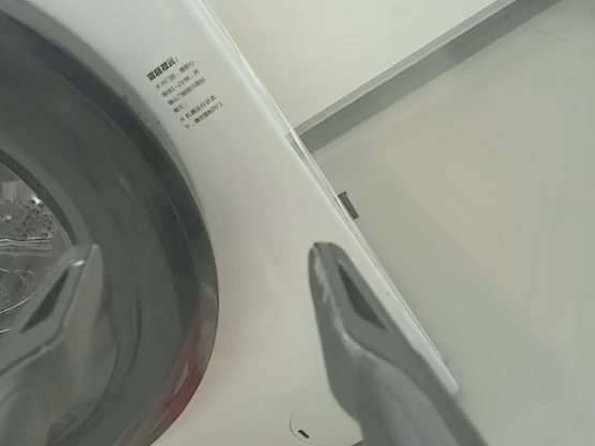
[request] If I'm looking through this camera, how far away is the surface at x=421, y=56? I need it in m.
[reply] I'd estimate 1.043 m.
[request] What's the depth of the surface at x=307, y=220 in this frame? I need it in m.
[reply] Looks like 0.431 m.
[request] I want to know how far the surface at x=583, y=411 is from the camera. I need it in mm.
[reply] It's about 512 mm away.
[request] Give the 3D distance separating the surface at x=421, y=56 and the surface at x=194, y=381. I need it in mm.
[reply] Somewhere around 819 mm.
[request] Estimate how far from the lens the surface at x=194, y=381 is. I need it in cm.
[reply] 43.4 cm or so.
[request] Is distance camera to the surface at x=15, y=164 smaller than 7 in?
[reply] no
